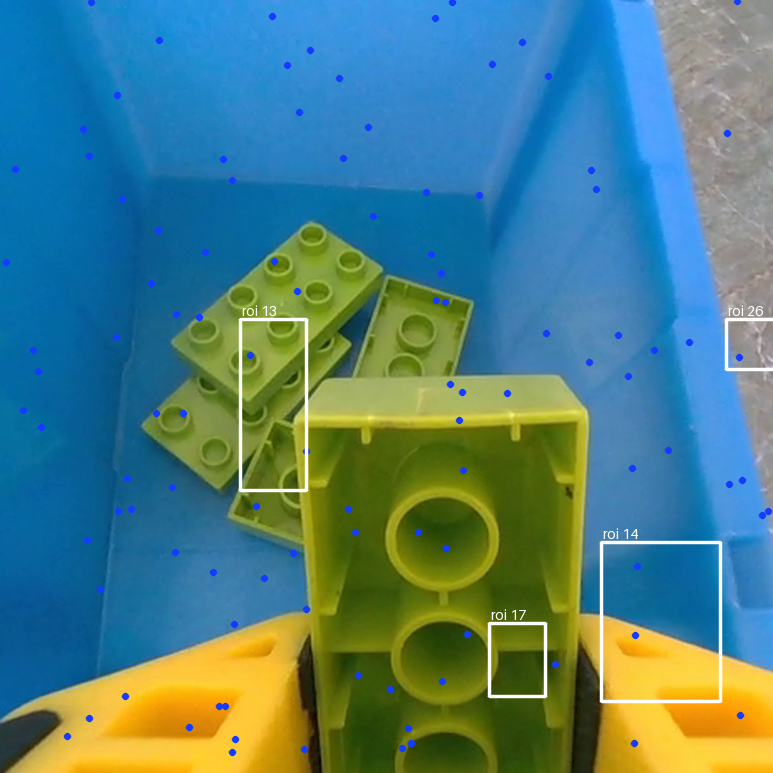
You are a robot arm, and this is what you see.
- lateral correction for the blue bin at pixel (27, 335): 0.09 m left.
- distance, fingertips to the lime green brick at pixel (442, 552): 0.02 m.
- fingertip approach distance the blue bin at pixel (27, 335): 0.06 m.
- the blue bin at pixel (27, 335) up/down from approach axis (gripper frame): 0.02 m up.
